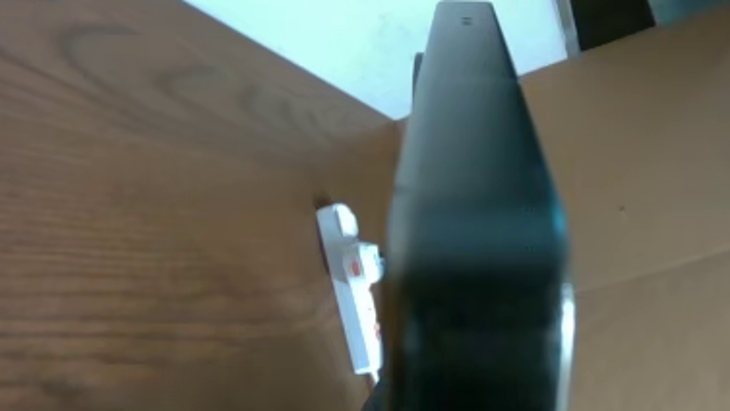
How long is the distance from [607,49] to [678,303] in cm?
45.8

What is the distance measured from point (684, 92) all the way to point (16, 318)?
0.988 m

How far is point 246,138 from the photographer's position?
0.700 m

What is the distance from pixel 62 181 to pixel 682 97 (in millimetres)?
933

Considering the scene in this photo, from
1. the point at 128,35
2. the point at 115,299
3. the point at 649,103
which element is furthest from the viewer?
the point at 649,103

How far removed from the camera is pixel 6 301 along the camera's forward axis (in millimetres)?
396

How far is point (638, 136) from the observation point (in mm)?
1029

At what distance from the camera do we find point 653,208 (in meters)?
1.015

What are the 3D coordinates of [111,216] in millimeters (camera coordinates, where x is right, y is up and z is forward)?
(-181, -7, 489)

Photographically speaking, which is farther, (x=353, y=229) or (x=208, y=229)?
(x=353, y=229)

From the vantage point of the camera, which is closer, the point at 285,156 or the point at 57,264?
the point at 57,264

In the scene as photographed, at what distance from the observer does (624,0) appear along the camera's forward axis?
3.447ft

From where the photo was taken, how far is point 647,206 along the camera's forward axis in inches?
40.12

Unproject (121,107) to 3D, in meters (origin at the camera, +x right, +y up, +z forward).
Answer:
(-0.192, 0.079, 0.533)

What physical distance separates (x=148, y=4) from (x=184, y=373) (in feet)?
1.092

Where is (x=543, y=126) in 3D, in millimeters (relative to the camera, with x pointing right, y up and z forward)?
(325, 142, 1107)

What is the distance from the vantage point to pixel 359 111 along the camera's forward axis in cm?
108.0

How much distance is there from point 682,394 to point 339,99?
736 mm

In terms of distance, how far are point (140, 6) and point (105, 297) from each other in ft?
0.904

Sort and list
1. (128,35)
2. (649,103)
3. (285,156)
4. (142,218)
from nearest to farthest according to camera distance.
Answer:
1. (142,218)
2. (128,35)
3. (285,156)
4. (649,103)

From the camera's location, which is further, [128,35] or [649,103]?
[649,103]

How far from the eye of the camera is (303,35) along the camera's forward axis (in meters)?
0.801

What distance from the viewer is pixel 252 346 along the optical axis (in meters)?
0.604
